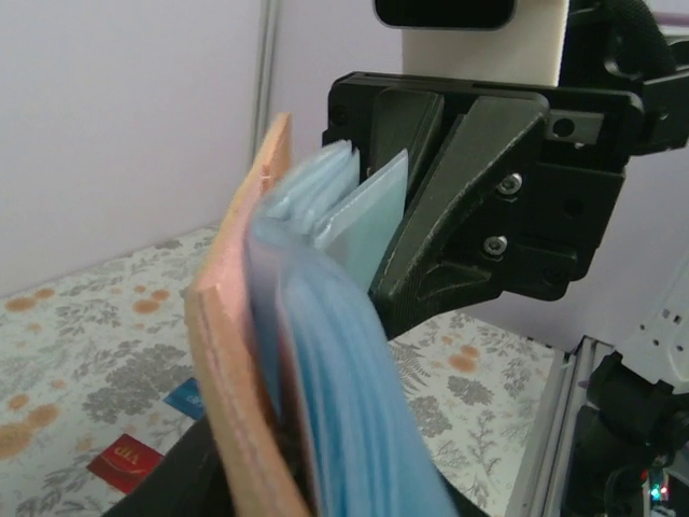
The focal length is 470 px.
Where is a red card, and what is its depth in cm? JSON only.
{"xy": [127, 460], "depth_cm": 47.2}
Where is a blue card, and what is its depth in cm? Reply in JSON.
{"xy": [184, 399], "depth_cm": 55.9}
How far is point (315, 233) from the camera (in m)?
0.093
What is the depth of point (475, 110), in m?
0.135
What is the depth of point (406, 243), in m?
0.113
